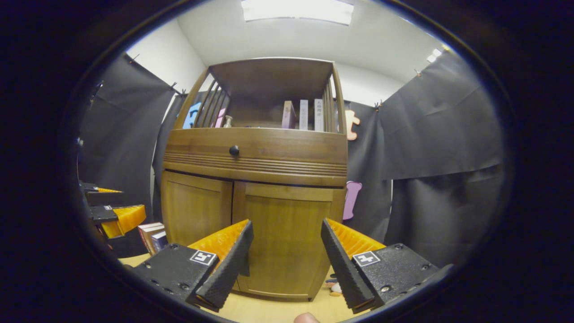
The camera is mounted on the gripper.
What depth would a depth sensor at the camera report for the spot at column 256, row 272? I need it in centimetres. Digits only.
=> 30.9
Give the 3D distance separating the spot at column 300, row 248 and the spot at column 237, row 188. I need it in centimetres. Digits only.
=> 24.5
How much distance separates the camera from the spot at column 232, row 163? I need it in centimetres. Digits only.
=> 35.3
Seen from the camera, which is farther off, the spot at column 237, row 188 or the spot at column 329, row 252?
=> spot at column 237, row 188
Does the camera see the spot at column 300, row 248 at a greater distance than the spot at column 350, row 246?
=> Yes.
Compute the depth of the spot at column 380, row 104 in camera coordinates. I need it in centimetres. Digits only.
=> 119.7
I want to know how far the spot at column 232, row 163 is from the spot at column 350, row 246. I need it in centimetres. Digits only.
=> 33.4
